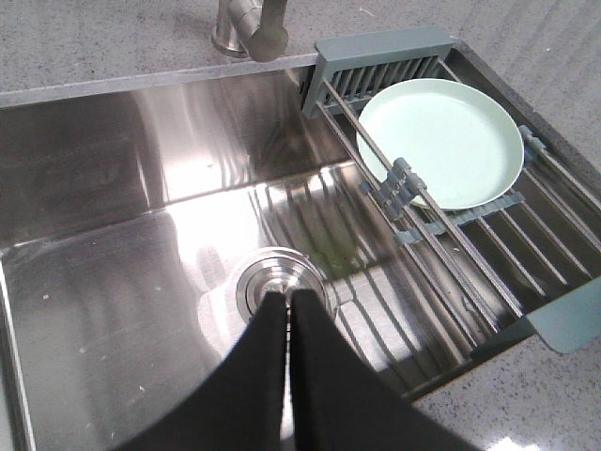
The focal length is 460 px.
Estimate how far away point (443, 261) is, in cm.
43.2
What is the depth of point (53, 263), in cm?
53.7
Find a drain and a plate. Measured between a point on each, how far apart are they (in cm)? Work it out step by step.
Drain: at (280, 270), depth ≈ 59.3 cm
Plate: at (457, 138), depth ≈ 55.7 cm
Difference across the image ≈ 27.0 cm
Depth difference = 59.3 - 55.7 = 3.6 cm
Total distance = √(difference across the image² + depth difference²) = √(27.0² + 3.6²) = 27.2 cm
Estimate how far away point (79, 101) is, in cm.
43.4
